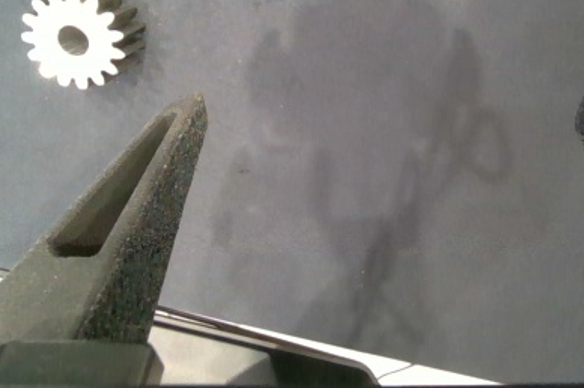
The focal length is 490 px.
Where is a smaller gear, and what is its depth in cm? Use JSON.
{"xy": [85, 36], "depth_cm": 25.4}
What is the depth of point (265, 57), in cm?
27.7
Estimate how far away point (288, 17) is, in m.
0.268
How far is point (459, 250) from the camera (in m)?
0.327
